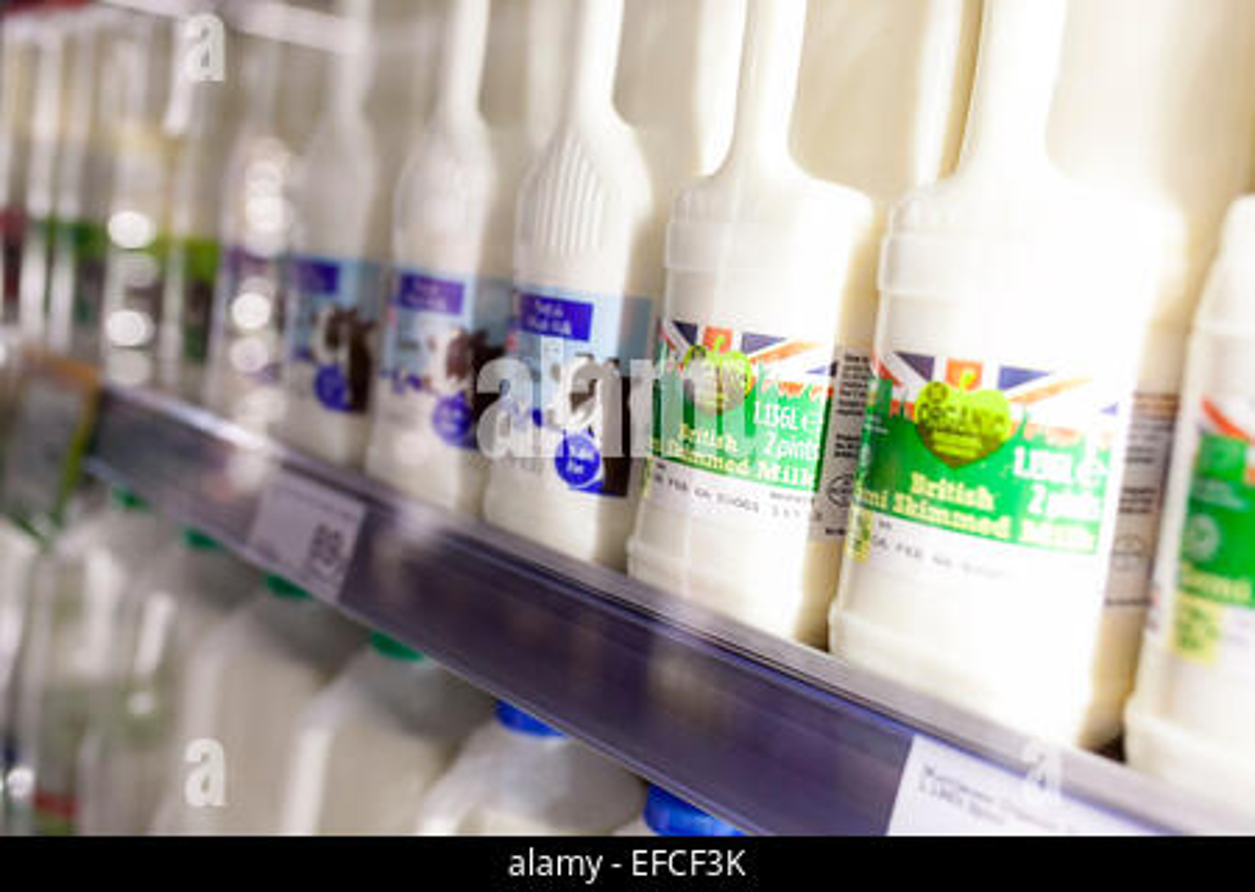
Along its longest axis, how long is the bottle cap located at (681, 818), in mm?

about 38 mm

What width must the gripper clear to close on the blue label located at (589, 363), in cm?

about 7.3 cm

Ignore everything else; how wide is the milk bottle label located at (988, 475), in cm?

about 7.7 cm

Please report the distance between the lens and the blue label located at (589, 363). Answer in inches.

about 26.2 in

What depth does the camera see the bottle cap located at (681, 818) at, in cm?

about 67.7 cm

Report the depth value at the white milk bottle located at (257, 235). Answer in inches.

about 39.1 in

